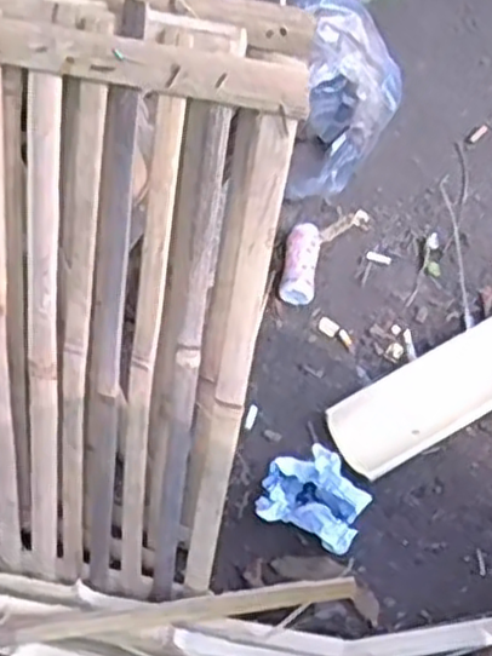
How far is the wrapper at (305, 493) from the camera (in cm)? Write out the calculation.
Opposite edges: (269, 464), (365, 509)
Real span ≈ 9.9 cm
Apparent span = √((365 - 269)² + (509 - 464)²) = 106 px
Focal length ≈ 860 px
Depth = focal length · real span / apparent span = 860 · 9.9 / 106 = 80.3 cm
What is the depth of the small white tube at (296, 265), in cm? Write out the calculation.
Opposite edges: (306, 223), (294, 306)
Real span ≈ 9.2 cm
Apparent span = √((306 - 294)² + (306 - 223)²) = 84 px
Depth = focal length · real span / apparent span = 860 · 9.2 / 84 = 94.2 cm
